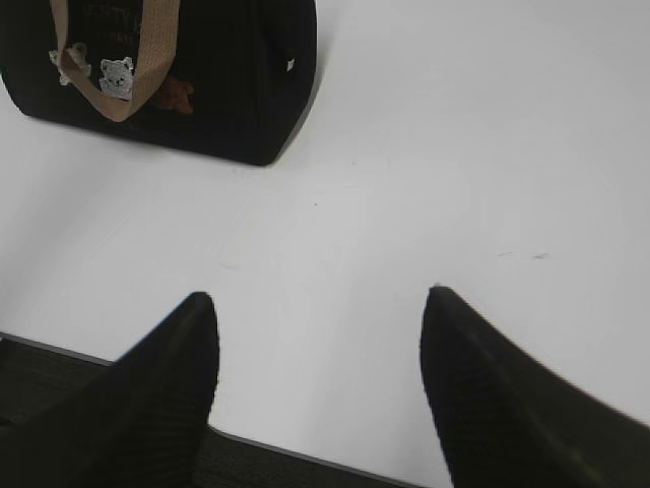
Operator: Camera distance of pixel column 572, row 107 (metres)? Digits only.
Robot: 0.500
Operator: How far into the scene is the bag seen at column 204, row 71, counting from the camera (metres)? Digits only.
Robot: 0.389
Operator: Find the distance between pixel column 216, row 14 and the camera. Answer in metres. Digits only.
Robot: 0.351
Operator: Compute the depth difference, pixel column 39, row 179 minus pixel column 459, row 353. Answer in metres. Digits only.
Robot: 0.353
Operator: What's the z-distance of pixel column 289, row 171 from the camera (metres)? Digits only.
Robot: 0.453
Operator: how far pixel column 310, row 120 from the bag seen at column 204, row 71
Answer in metres. Digits only.
Robot: 0.129
Operator: Guess how far pixel column 328, row 89 is from the lens. Answer in metres. Digits only.
Robot: 0.516
Operator: How far from the camera would you say pixel column 310, row 120 is (metres)? Digits only.
Robot: 0.491
